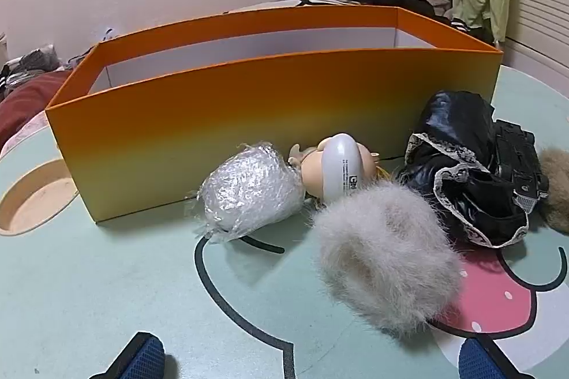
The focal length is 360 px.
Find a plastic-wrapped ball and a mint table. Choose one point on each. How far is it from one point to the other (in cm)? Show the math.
Plastic-wrapped ball: at (249, 193), depth ~ 13.5 cm
Mint table: at (81, 300), depth ~ 12.8 cm
Difference across the image ~ 8.6 cm
Depth difference = 13.5 - 12.8 = 0.7 cm
Total distance = sqrt(difference across the image**2 + depth difference**2) = sqrt(8.6**2 + 0.7**2) = 8.6 cm
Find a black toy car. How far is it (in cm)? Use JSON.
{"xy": [520, 170], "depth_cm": 15.7}
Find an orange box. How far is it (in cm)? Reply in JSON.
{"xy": [254, 104], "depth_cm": 14.0}
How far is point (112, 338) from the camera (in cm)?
11.6
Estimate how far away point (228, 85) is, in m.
0.130
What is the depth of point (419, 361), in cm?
11.2
